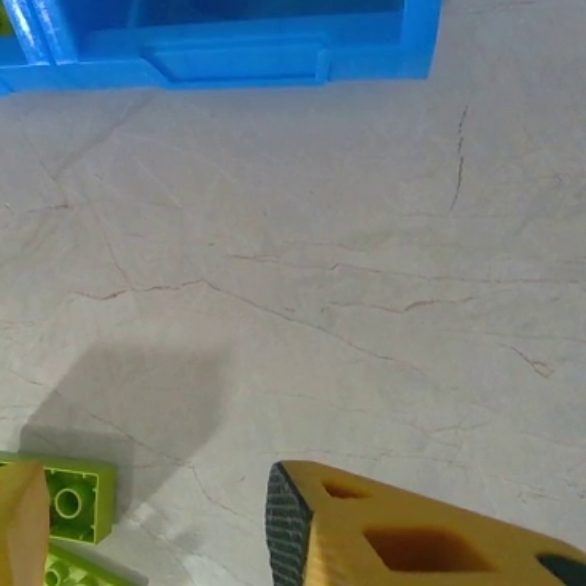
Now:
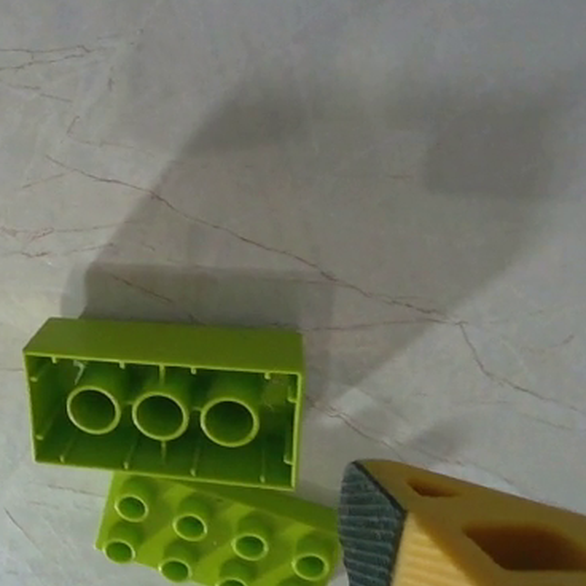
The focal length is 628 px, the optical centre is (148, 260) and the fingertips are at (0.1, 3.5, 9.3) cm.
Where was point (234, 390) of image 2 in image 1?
[71, 485]
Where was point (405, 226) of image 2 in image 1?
[164, 413]
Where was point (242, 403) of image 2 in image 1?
[74, 492]
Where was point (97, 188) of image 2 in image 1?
[30, 386]
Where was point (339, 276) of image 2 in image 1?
[135, 437]
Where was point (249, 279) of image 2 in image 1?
[95, 437]
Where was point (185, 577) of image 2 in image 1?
out of view
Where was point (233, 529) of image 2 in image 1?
[74, 584]
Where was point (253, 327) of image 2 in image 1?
[96, 463]
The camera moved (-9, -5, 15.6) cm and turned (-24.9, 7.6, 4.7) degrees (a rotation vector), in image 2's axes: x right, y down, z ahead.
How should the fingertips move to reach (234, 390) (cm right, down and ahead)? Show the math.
Match in image 1: (71, 485)
Lens distortion: small
Corrected for the turn = (71, 485) rotated by (24.9, -7.6, -4.7) degrees = (-2, 213)
Disparity in x = -2 - 234 = -236 px
Pixels from centre = -2 - 148 = -150 px
Depth = (focal length × move right - pixels from centre × move ahead) / disparity = (628 × (-9) - (-150) × 15.6) / (-236) = (-5652 - (-2340)) / (-236) = -3312 / (-236) = 14.0 cm
Right of the camera = (x - centre x) × depth / focal length = (234 - 148) × 14.0 / 628 = 1.9 cm
Down from the camera = (y - centre y) × depth / focal length = (390 - 260) × 14.0 / 628 = 2.9 cm
From the fingertips = (right, down, depth) - fingertips = (1.9, 2.9, 14.0) - (0.1, 3.5, 9.3) = (1.8, -0.6, 4.7) cm
Between the fingers? no
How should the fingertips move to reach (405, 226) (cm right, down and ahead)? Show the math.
Match in image 1: (164, 413)
Lens distortion: small
Corrected for the turn = (164, 413) rotated by (24.9, -7.6, -4.7) degrees = (81, 137)
Disparity in x = 81 - 405 = -324 px
Pixels from centre = 81 - 148 = -67 px
Depth = (focal length × move right - pixels from centre × move ahead) / disparity = (628 × (-9) - (-67) × 15.6) / (-324) = (-5652 - (-1045.2)) / (-324) = -4606.8 / (-324) = 14.2 cm
Right of the camera = (x - centre x) × depth / focal length = (405 - 148) × 14.2 / 628 = 5.8 cm
Down from the camera = (y - centre y) × depth / focal length = (226 - 260) × 14.2 / 628 = -0.8 cm
From the fingertips = (right, down, depth) - fingertips = (5.8, -0.8, 14.2) - (0.1, 3.5, 9.3) = (5.7, -4.3, 4.9) cm
Between the fingers? no
